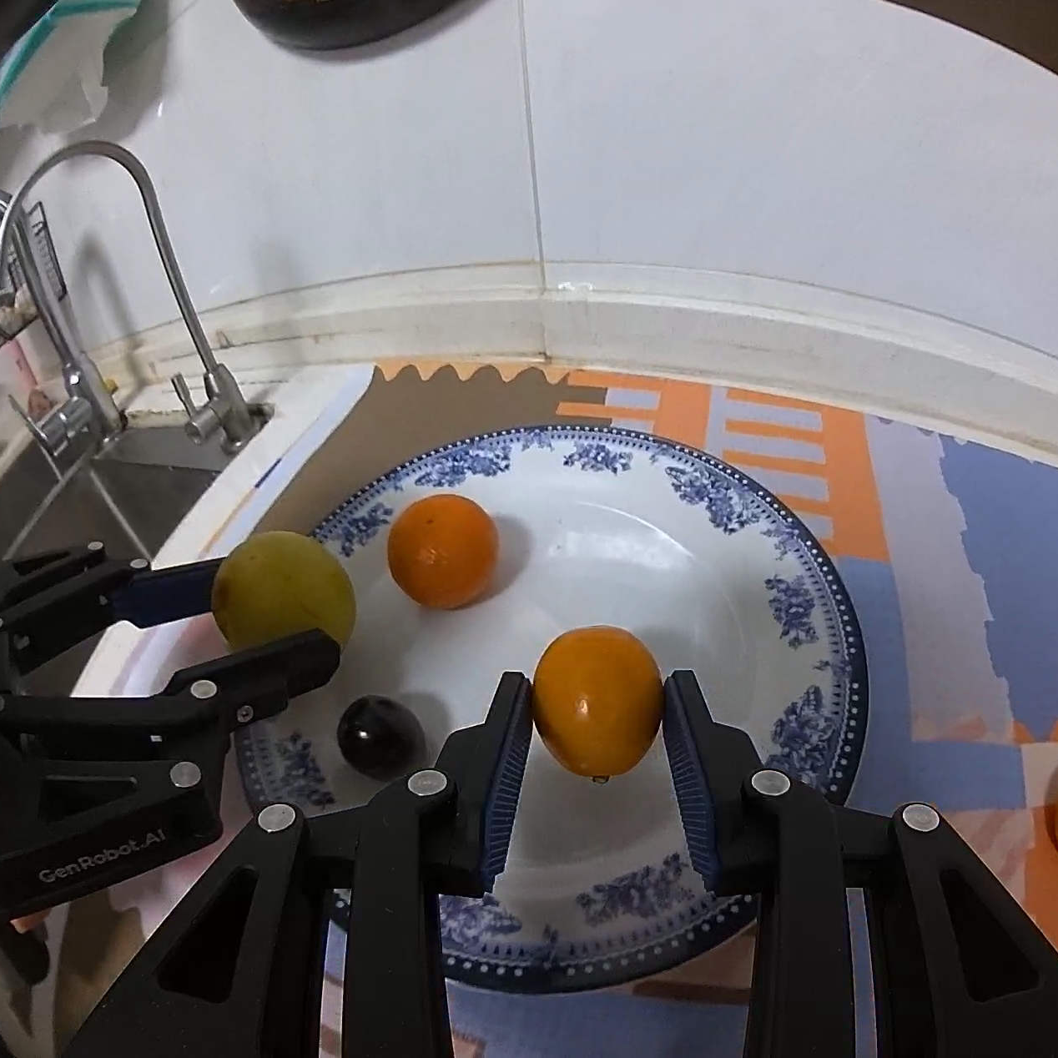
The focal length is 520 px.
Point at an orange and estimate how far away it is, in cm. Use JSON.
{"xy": [596, 679], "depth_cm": 10.7}
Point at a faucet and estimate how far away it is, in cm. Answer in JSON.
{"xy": [224, 411], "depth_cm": 27.9}
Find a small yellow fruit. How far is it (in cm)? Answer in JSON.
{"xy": [280, 585], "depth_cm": 12.7}
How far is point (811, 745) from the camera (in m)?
0.132
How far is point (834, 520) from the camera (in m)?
0.204
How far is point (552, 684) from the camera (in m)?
0.109
